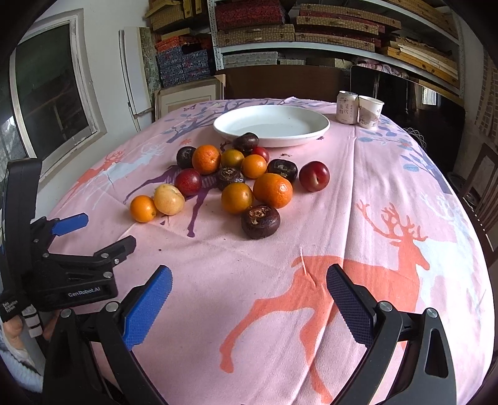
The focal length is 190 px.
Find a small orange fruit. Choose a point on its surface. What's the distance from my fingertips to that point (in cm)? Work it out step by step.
Where the fingertips would meet: pixel (251, 265), depth ~ 12.9 cm
Small orange fruit: pixel (272, 189), depth ~ 20.5 cm
Ahead = object depth - fingertip depth = 20.5 - 12.9 = 7.6 cm
Right of the fingertips ~ 2.3 cm
Down from the fingertips ~ -6.1 cm
Distance = sqrt(ahead**2 + right**2 + down**2) = sqrt(7.6**2 + 2.3**2 + (-6.1)**2) = 10.0 cm
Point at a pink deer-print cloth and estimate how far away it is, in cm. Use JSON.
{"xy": [249, 326], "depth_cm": 12.8}
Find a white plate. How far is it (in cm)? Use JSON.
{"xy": [279, 125], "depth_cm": 42.2}
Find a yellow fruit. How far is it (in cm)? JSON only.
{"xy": [168, 198], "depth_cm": 21.8}
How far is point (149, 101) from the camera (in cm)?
129.3
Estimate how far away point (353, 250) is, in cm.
17.1
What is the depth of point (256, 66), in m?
1.03
